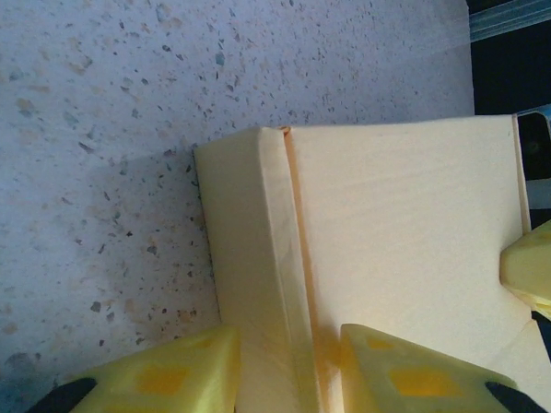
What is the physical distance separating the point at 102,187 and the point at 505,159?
0.171 m

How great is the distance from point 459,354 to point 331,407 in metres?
0.072

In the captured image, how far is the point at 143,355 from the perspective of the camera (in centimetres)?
7.2

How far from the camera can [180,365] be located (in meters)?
0.070

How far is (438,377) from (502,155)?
136mm

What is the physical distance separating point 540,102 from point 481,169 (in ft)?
2.134

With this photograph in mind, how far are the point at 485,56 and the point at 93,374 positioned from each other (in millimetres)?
838

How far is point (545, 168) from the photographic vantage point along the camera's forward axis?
208 millimetres

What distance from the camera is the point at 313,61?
176 millimetres

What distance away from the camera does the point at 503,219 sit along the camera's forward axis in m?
0.164

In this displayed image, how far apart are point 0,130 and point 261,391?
8.6cm

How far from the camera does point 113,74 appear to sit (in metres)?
0.092

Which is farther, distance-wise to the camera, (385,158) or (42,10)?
(385,158)

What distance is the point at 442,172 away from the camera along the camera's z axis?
12.9 centimetres

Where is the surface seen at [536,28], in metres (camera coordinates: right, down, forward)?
(0.478, -0.326, 0.644)

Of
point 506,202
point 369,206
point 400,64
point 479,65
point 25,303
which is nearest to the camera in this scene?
point 25,303

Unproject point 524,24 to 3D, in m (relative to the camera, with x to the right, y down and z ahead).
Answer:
(0.458, -0.335, 0.648)

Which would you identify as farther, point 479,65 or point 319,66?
point 479,65

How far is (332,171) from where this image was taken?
9.3 centimetres

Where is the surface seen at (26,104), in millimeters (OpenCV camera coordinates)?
(-52, -21, 76)

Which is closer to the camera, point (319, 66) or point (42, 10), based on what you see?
point (42, 10)

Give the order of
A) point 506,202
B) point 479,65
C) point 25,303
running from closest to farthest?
1. point 25,303
2. point 506,202
3. point 479,65

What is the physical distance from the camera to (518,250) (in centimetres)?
15.7
